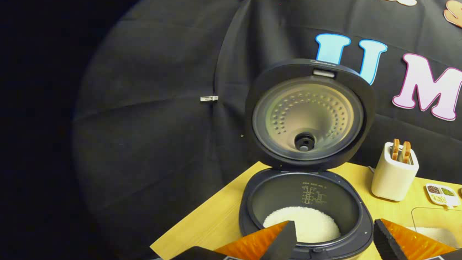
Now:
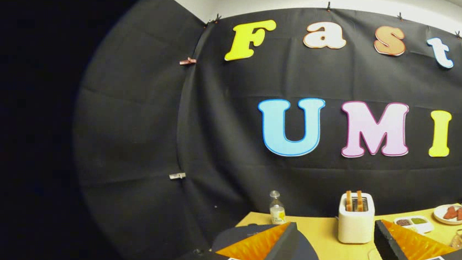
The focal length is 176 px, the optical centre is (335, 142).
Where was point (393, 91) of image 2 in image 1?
[454, 58]
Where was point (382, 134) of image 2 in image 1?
[436, 93]
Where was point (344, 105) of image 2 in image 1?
[406, 56]
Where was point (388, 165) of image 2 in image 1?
[434, 127]
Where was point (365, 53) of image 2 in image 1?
[434, 17]
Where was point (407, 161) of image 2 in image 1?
[451, 128]
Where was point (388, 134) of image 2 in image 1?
[442, 95]
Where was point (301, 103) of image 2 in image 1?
[362, 43]
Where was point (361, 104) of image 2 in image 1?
[423, 59]
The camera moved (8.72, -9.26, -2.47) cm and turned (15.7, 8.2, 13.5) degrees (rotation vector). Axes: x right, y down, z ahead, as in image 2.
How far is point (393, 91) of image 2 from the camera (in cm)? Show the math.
Same point in image 1: (454, 58)
Lens distortion: too large to triangulate
Estimated depth ≈ 81.2 cm
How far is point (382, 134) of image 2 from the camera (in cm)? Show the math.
Same point in image 1: (436, 93)
Lens distortion: too large to triangulate
Estimated depth ≈ 83.9 cm
